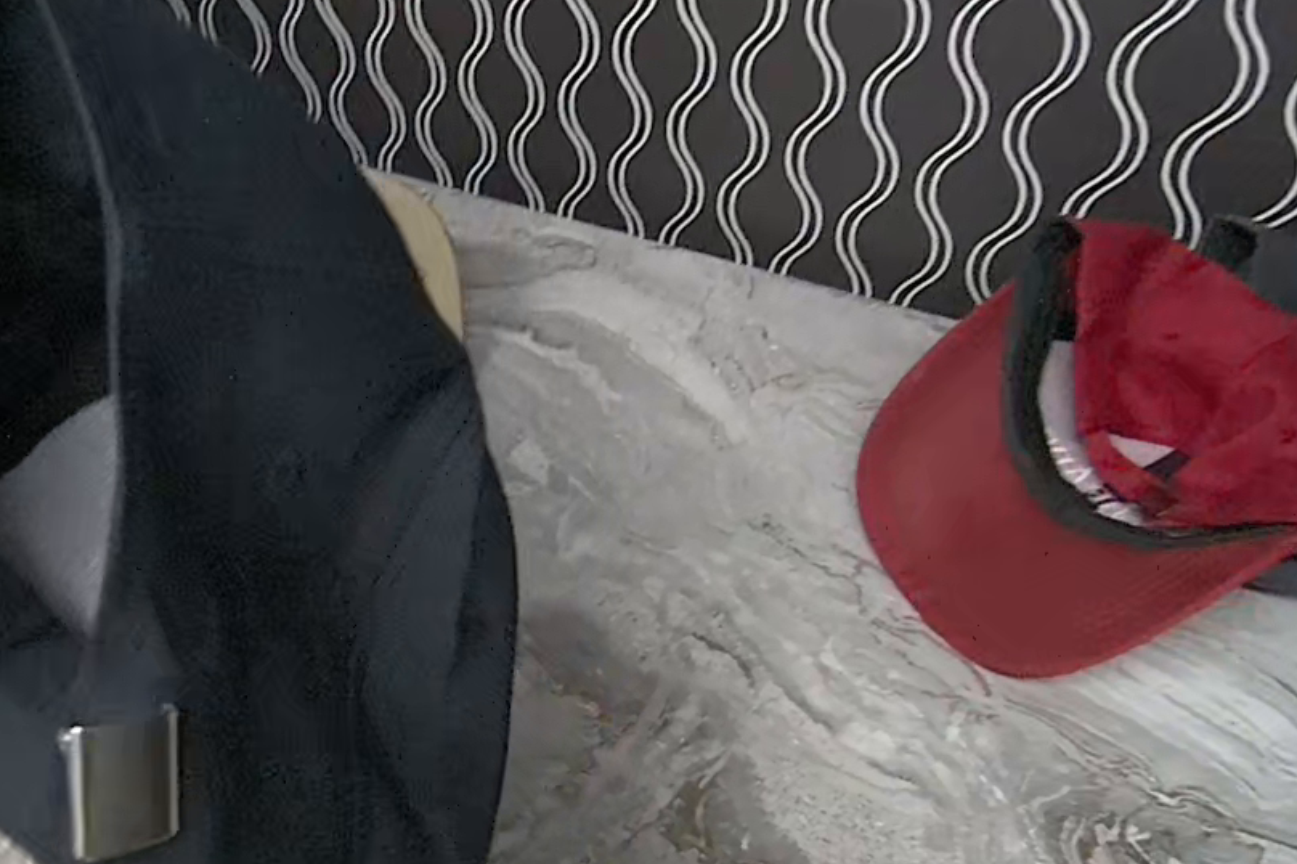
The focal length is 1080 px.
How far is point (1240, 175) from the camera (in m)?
0.56
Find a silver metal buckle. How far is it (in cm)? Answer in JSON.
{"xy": [117, 757], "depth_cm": 18.4}
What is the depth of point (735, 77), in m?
0.67
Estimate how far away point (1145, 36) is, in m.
0.55
